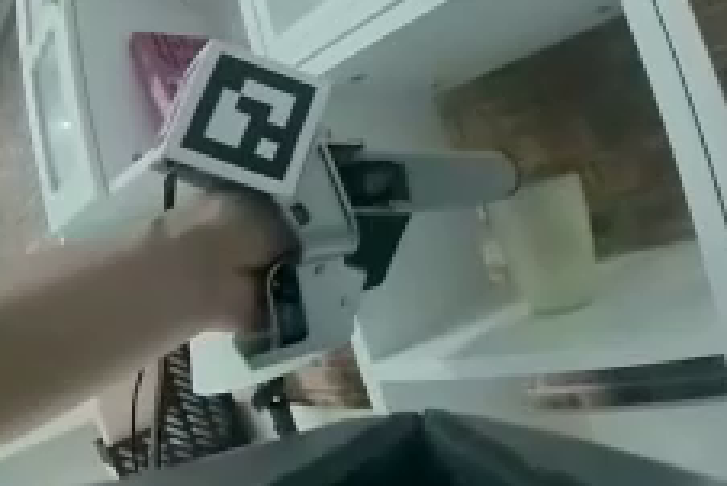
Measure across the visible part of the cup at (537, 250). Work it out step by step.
Actual size ≈ 6.9 cm
Edges: (504, 260), (594, 234)
Size in pixels = √((594 - 504)² + (260 - 234)²) = 94 px
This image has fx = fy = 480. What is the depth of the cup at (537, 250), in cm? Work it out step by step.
Depth = focal length × actual size / size in pixels = 480 × 6.9 / 94 = 35.2 cm
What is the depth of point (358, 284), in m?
0.262
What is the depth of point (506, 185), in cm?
28.4
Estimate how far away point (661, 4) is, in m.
0.226
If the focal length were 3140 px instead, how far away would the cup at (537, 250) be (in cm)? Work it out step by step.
Depth = focal length × actual size / size in pixels = 3140 × 6.9 / 94 = 230.5 cm
